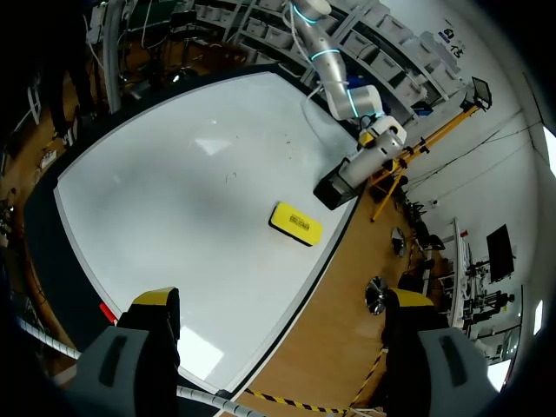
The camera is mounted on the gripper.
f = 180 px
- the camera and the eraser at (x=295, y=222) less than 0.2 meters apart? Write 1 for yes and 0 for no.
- 0
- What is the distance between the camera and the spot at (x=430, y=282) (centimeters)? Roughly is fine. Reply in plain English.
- The estimated depth of the spot at (x=430, y=282) from the camera is 163 centimeters.
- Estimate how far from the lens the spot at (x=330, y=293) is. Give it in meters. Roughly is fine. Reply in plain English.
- In this image, the depth of the spot at (x=330, y=293) is roughly 1.26 meters.
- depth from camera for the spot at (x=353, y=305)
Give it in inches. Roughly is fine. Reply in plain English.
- Measured from the camera, the spot at (x=353, y=305) is 51 inches away.
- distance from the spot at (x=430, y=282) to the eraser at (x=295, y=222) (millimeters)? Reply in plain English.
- Between the spot at (x=430, y=282) and the eraser at (x=295, y=222), the distance is 2406 millimeters.
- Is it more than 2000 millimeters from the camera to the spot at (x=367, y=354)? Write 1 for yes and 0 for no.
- 0
